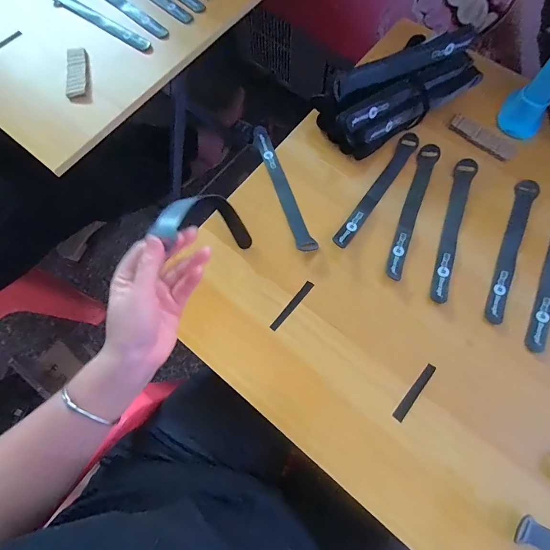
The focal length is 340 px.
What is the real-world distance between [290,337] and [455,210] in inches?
10.66

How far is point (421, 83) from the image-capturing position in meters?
0.447

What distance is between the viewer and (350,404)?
37.7 centimetres

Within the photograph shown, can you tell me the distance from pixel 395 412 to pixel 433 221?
9.48 inches

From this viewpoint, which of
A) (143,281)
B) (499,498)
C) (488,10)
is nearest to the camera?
(143,281)

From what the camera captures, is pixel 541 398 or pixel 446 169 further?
pixel 446 169

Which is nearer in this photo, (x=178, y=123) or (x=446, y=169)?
(x=446, y=169)

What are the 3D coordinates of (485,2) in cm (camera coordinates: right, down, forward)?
(34.1, -44.2, 54.6)

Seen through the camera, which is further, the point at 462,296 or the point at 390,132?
the point at 390,132

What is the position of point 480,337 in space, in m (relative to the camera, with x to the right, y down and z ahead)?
(0.236, 0.072, 0.388)

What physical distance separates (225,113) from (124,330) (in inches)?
34.07

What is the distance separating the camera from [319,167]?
477 mm

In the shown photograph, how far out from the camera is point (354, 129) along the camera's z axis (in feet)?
1.397

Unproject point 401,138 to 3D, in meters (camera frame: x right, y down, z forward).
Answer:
(0.175, -0.189, 0.469)

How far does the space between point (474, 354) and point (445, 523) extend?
0.179 metres

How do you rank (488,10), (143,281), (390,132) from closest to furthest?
(143,281) < (390,132) < (488,10)

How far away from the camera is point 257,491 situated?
0.378m

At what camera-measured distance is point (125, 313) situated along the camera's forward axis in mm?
287

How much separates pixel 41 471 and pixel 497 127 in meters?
0.676

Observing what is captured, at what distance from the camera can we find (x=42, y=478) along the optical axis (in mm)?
274

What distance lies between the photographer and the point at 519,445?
35.9 cm

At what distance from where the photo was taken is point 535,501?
35.1 centimetres

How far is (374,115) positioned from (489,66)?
329 mm
